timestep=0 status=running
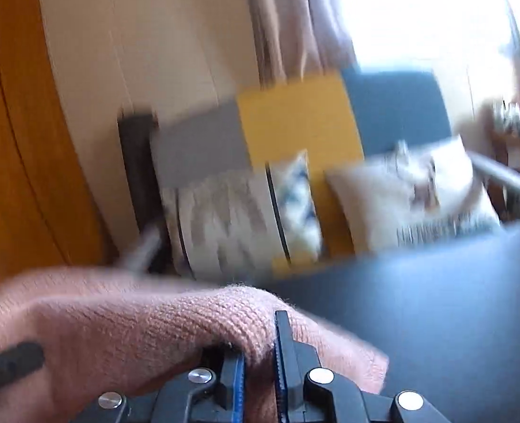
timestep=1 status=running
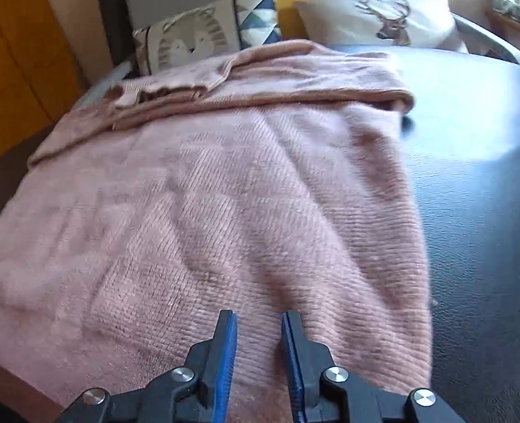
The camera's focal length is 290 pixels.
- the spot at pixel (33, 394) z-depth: 12.2 centimeters.
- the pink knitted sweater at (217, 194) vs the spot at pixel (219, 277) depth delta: 4.7 centimeters.
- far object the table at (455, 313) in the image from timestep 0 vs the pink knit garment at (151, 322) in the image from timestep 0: The table.
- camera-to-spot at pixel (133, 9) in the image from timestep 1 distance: 83.4 centimeters.
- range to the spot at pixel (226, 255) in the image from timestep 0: 84.8 centimeters.
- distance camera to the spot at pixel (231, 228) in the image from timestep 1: 17.4 centimeters.
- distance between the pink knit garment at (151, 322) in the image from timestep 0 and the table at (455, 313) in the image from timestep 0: 33.3 centimeters.
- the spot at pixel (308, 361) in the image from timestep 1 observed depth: 8.2 centimeters.
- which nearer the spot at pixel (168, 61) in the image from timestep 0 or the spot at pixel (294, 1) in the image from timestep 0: The spot at pixel (294, 1) in the image from timestep 0.
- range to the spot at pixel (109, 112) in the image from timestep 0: 118.5 centimeters.
